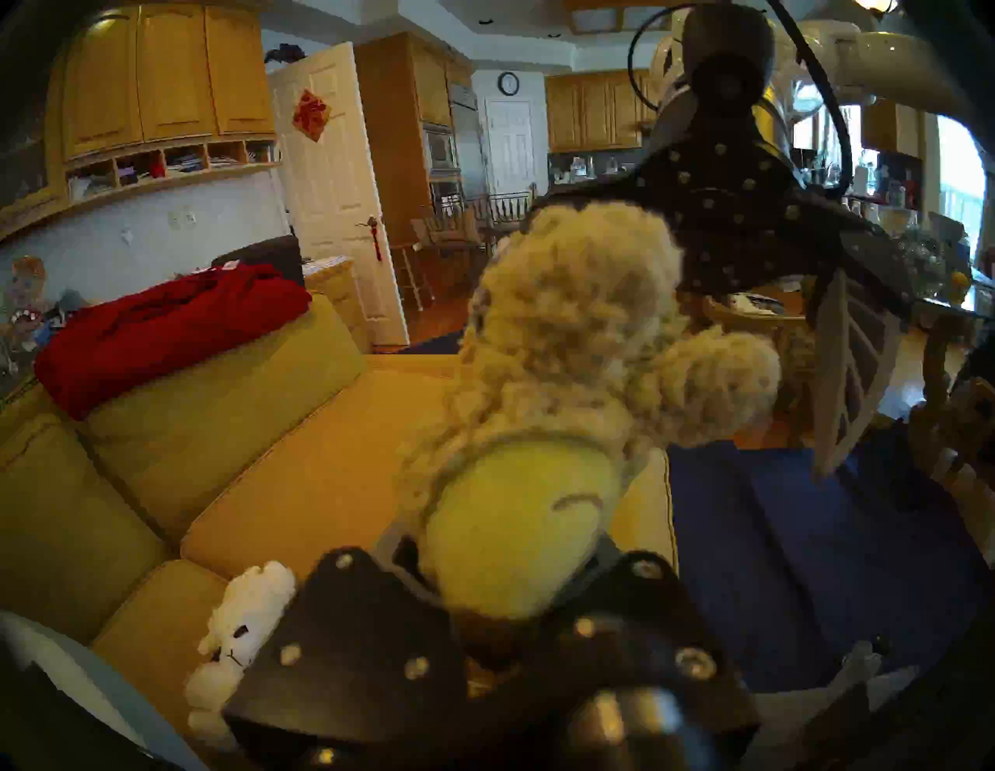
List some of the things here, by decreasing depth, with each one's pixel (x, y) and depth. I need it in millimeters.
white door: [509, 122]; 4493 mm
round wall clock: [508, 83]; 4256 mm
wooden wall cabinet: [602, 110]; 4135 mm
stainless steel refrigerator: [467, 128]; 4094 mm
wooden chair: [456, 231]; 3271 mm
wooden wall cabinet: [430, 70]; 3172 mm
white door: [329, 184]; 2341 mm
red door decoration: [310, 117]; 2133 mm
wooden chair: [791, 336]; 1149 mm
white stuffed animal: [253, 603]; 345 mm

